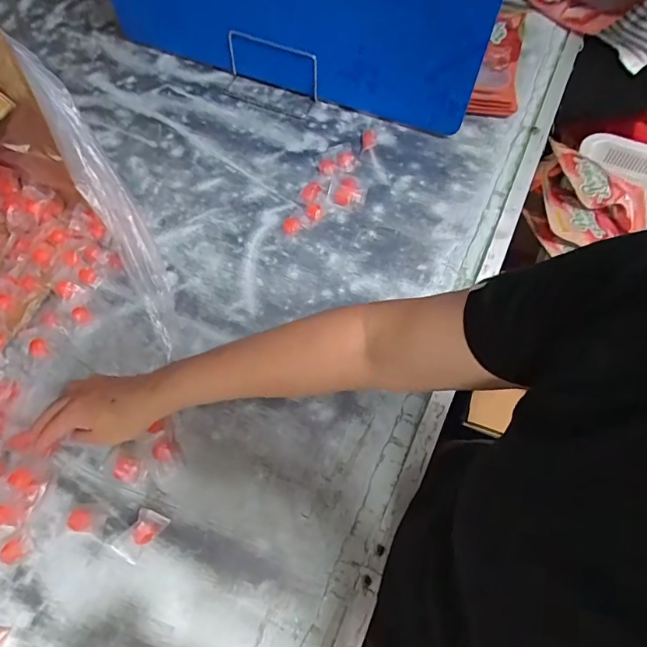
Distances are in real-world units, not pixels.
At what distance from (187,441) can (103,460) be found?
3.87 inches

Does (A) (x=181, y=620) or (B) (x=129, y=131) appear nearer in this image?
(A) (x=181, y=620)

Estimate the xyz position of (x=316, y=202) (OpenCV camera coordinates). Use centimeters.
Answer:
(-1.0, -16.9, 66.1)

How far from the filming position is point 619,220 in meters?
0.754

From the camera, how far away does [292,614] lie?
1.544 ft

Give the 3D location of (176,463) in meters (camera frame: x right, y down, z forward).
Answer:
(-0.163, 0.155, 0.524)

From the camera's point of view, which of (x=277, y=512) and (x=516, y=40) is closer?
(x=277, y=512)

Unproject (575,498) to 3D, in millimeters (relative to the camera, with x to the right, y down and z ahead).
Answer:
(137, 96, 259)

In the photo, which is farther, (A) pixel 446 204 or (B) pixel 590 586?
(A) pixel 446 204

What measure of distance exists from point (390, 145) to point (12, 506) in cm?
67.2

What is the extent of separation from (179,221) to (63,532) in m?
0.406

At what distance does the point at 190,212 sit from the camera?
672 millimetres

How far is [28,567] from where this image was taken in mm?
484

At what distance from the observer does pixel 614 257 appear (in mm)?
266

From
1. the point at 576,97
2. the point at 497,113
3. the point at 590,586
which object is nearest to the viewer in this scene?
the point at 590,586

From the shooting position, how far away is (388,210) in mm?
671

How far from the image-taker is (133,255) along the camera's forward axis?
55.0 centimetres

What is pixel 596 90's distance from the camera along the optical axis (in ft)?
2.845

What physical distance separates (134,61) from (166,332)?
20.66 inches

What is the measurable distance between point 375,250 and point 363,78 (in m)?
0.275

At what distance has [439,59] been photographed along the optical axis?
629mm

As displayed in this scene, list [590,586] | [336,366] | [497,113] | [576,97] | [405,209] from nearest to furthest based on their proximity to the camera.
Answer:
[590,586], [336,366], [405,209], [497,113], [576,97]

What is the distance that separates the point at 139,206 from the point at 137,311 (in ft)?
0.542
